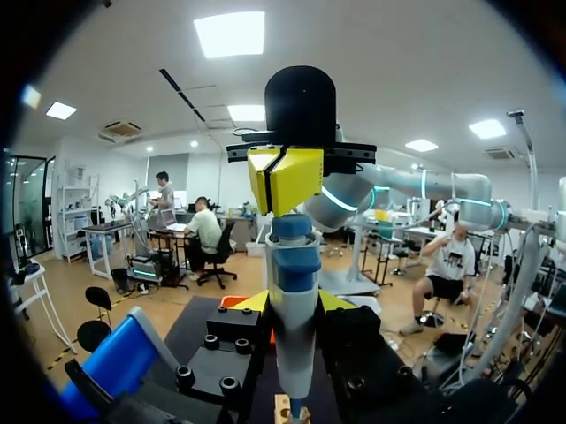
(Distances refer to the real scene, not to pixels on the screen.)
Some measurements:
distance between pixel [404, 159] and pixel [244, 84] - 461.6 centimeters
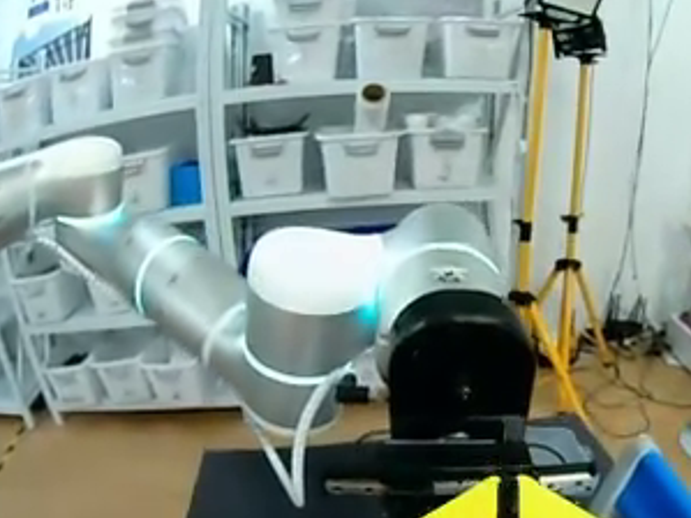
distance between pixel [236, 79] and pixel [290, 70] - 39.2 centimeters
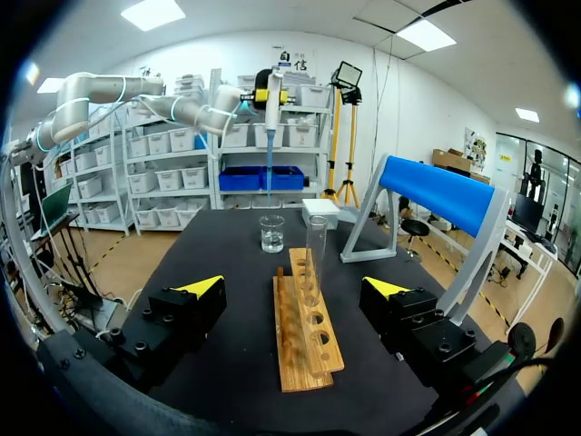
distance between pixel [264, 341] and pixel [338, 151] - 239.8 centimeters
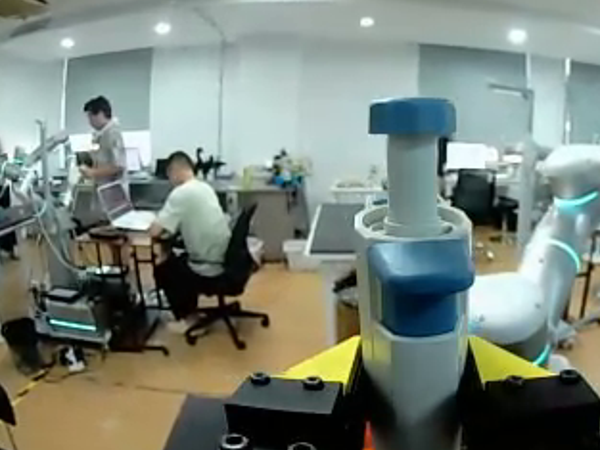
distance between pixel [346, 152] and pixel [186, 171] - 312.9 centimeters
